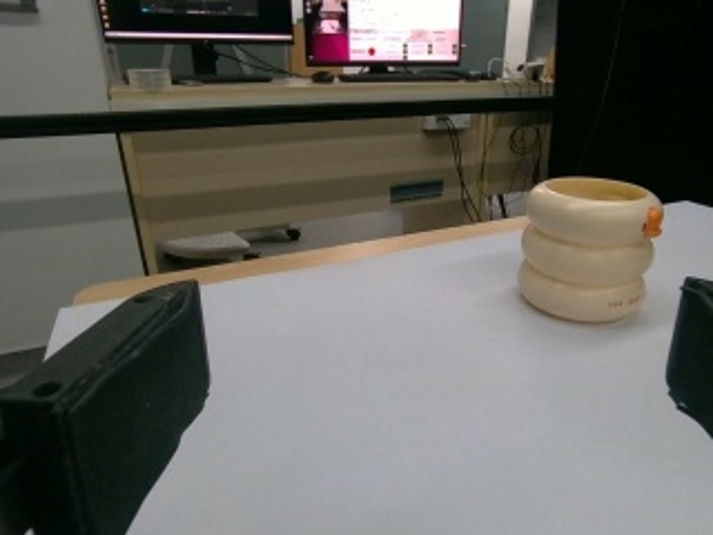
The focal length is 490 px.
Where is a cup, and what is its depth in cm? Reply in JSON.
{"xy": [587, 248], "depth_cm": 36.0}
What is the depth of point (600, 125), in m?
1.491
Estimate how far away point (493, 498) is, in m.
0.230
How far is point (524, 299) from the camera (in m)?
0.427
